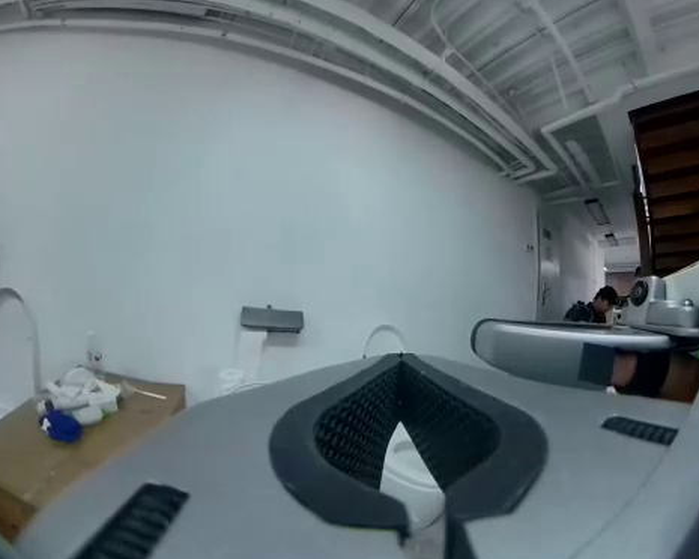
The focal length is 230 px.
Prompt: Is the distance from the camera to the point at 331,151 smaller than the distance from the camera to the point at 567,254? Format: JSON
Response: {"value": true}

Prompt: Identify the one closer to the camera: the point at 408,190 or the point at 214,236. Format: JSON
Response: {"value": "point at 214,236"}

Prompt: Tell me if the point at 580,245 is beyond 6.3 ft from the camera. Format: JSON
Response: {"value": true}

